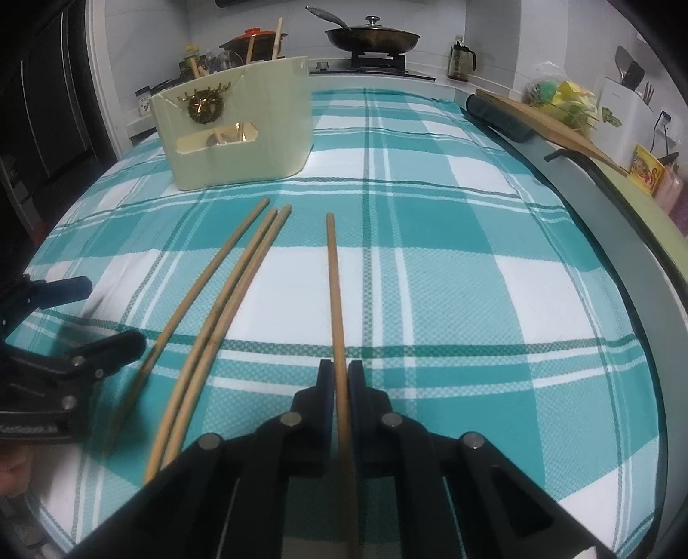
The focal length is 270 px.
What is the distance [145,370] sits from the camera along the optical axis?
0.12 metres

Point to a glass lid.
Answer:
(373,38)

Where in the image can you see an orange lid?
(259, 32)

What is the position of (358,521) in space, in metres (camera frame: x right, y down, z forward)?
(0.008, 0.096, 0.082)

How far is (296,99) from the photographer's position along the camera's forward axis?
19.7 centimetres

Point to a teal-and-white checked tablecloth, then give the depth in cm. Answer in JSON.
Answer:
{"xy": [452, 267], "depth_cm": 16.7}

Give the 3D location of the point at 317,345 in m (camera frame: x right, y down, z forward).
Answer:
(-0.012, 0.025, 0.137)

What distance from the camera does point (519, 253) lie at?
0.17 m

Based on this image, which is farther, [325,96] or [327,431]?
[325,96]

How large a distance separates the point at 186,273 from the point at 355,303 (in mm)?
125

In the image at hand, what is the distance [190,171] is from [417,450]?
0.31 metres

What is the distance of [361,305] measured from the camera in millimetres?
151

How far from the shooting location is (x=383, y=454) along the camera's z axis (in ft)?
0.22

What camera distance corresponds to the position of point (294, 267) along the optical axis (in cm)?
17.1

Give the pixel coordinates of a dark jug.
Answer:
[461,62]

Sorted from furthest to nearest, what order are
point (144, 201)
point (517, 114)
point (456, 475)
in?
point (517, 114)
point (144, 201)
point (456, 475)

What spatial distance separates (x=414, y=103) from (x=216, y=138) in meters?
0.50

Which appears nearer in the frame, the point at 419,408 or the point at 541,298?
the point at 419,408

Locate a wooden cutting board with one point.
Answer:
[554, 125]

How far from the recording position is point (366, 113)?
39.9 cm

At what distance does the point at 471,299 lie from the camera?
5.93 inches

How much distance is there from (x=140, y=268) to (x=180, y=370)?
115mm
